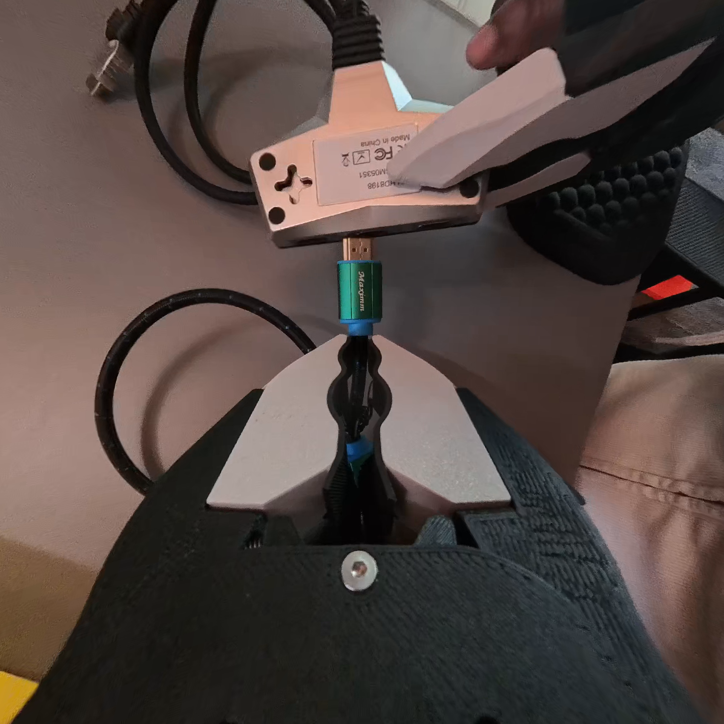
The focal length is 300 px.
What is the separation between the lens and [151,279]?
17.8cm

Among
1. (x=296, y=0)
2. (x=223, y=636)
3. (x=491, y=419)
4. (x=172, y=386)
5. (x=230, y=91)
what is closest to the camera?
(x=223, y=636)

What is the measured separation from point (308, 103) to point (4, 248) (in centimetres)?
20.5

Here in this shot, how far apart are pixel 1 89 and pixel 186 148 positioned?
10.6cm

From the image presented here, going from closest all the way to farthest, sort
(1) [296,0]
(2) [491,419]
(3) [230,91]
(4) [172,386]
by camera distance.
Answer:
(2) [491,419] → (4) [172,386] → (3) [230,91] → (1) [296,0]

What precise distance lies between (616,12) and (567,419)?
19.8 cm

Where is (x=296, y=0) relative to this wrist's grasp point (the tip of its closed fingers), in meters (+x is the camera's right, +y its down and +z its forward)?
(-0.048, -0.262, 0.084)

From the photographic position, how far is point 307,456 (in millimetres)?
74

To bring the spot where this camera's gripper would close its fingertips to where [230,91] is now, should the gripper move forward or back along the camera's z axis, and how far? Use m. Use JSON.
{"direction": "forward", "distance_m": 0.063}

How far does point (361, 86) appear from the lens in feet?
0.388

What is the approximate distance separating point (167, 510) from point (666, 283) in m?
1.518

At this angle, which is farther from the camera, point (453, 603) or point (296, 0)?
point (296, 0)

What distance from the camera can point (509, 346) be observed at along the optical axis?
8.31 inches

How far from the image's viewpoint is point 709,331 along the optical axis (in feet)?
3.857

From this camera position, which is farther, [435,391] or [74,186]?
[74,186]

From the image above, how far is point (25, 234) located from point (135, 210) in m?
0.057

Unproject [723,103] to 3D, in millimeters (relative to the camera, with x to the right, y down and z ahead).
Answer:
(136, -97, 114)

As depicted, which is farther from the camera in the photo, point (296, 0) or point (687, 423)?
point (296, 0)

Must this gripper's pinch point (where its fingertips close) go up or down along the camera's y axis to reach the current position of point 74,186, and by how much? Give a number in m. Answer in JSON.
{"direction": "up", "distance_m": 0.094}

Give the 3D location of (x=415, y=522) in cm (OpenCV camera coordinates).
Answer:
(1.3, 3.8, 7.2)

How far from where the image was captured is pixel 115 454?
148mm

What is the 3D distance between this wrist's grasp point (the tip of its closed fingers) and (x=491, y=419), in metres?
0.075

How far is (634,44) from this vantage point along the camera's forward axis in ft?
0.260

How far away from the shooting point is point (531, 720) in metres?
0.036

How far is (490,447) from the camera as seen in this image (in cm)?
7.5

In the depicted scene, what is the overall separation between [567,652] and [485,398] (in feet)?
0.559

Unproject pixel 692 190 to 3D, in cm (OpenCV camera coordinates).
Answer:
(34.2, -17.8, 31.5)
